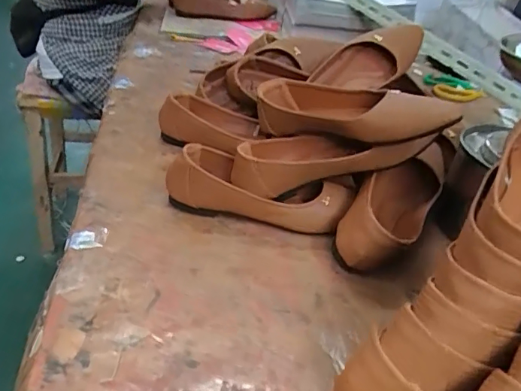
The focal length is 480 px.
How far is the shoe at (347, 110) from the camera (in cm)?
57.3
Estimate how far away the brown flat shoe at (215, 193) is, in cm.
58.1
